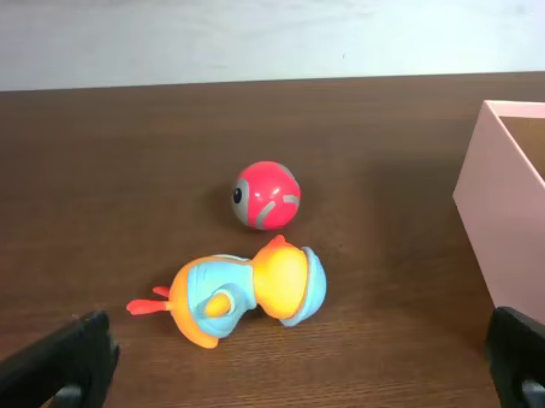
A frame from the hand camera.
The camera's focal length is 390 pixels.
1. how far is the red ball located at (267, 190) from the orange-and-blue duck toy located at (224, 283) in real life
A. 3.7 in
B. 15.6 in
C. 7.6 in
A
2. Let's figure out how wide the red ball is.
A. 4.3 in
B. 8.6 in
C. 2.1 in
C
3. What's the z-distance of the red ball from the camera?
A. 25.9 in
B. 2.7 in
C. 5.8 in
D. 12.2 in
D
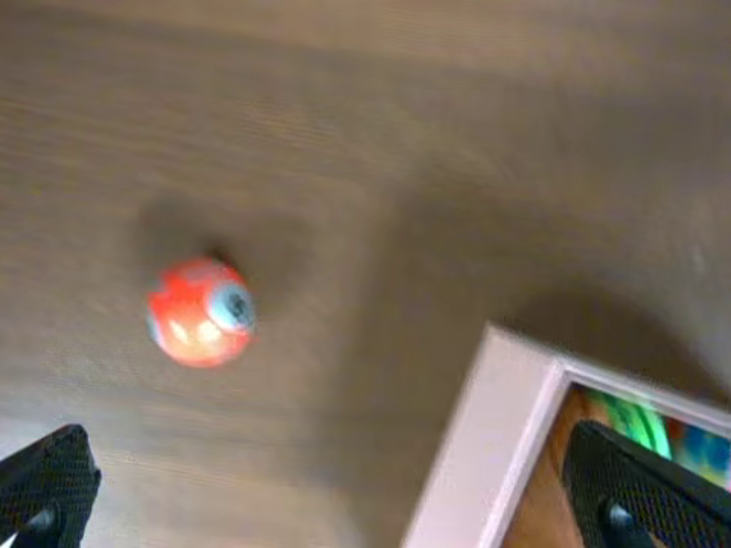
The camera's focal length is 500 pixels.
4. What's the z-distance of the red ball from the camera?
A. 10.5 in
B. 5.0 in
A
